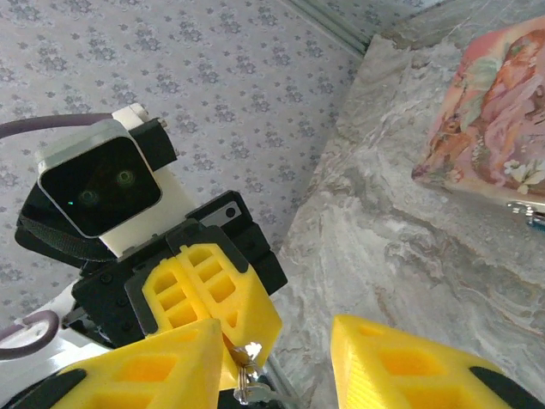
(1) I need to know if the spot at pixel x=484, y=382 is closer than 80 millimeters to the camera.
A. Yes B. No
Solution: A.
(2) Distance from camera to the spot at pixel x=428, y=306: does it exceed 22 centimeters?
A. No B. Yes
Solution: B.
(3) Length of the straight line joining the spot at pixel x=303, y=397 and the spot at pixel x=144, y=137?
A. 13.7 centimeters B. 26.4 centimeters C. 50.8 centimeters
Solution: C.
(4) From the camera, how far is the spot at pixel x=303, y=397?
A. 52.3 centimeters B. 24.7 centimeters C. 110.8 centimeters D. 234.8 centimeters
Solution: A.
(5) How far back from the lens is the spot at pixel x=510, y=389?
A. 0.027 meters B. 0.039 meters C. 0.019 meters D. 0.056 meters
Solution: D.
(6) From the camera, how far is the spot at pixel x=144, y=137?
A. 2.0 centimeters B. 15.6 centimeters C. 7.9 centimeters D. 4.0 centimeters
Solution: B.
